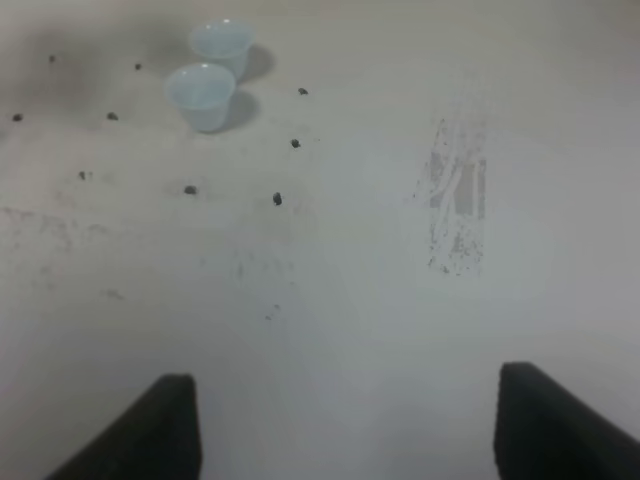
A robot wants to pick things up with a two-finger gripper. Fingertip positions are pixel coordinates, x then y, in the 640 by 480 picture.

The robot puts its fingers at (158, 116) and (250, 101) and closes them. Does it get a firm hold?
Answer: Yes

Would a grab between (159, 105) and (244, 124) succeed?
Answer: Yes

